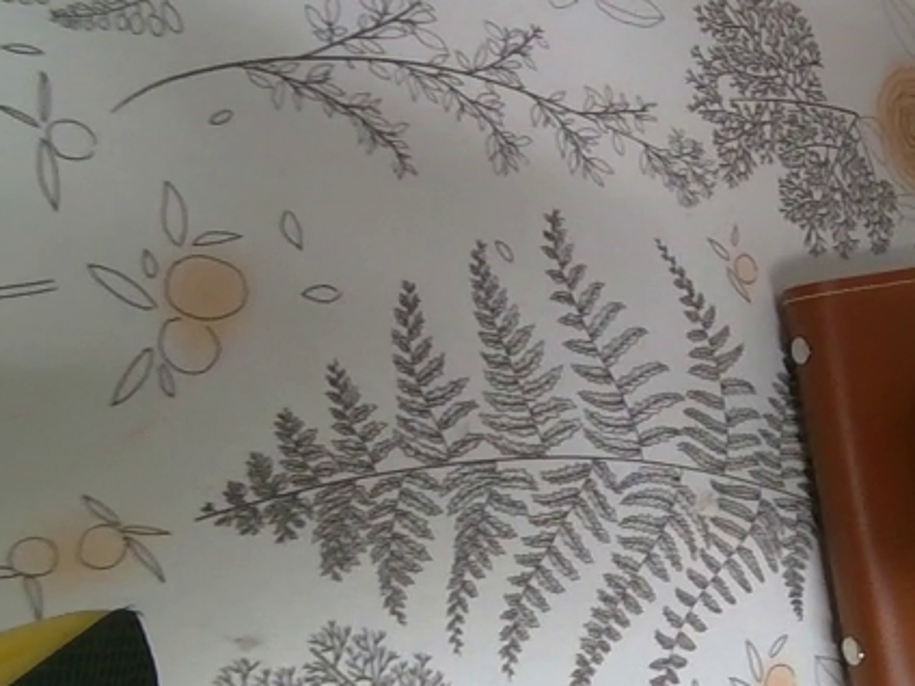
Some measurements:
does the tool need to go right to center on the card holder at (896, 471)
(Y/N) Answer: Y
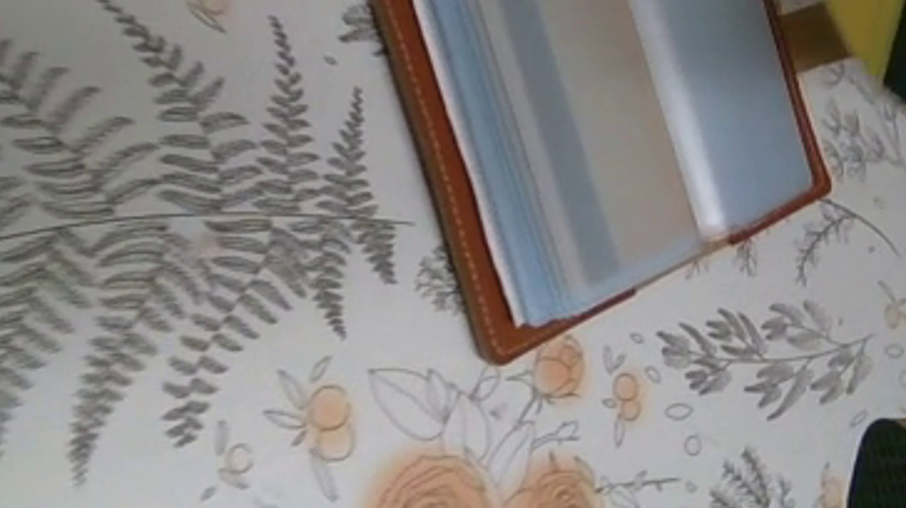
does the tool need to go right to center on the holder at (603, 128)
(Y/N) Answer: Y
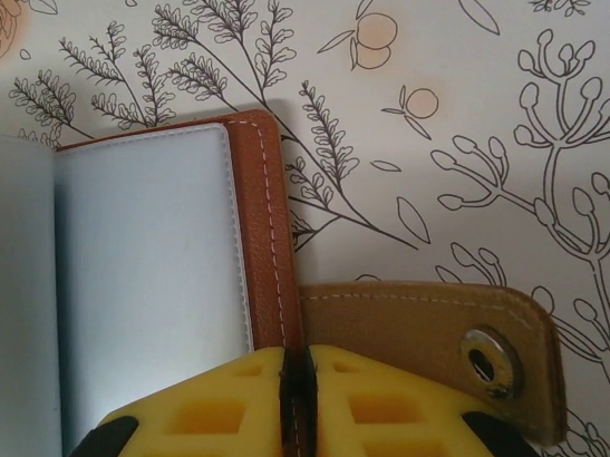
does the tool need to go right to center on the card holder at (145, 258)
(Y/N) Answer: N
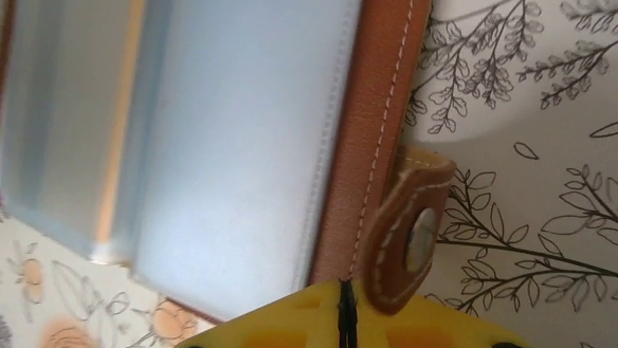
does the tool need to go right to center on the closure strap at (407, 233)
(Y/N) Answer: Y
